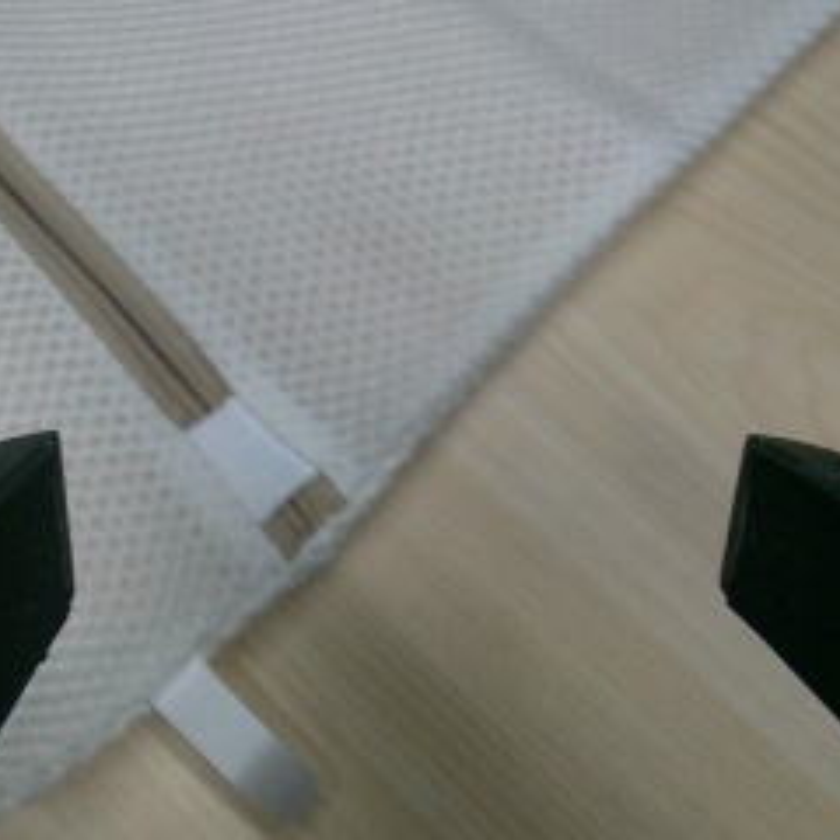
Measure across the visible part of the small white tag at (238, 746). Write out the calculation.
True span ≈ 1.1 cm
Opposite edges: (217, 767), (262, 723)
Span in the image = √((262 - 217)² + (767 - 723)²) = 63 px
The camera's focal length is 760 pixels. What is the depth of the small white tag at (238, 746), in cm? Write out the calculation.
Distance = focal length × true span / span in the image = 760 × 1.1 / 63 = 13.3 cm
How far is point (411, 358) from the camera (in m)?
0.156
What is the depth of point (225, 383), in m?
0.154
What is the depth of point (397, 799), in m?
0.133
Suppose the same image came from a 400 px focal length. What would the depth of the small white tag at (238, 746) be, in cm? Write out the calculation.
Distance = focal length × true span / span in the image = 400 × 1.1 / 63 = 7.0 cm
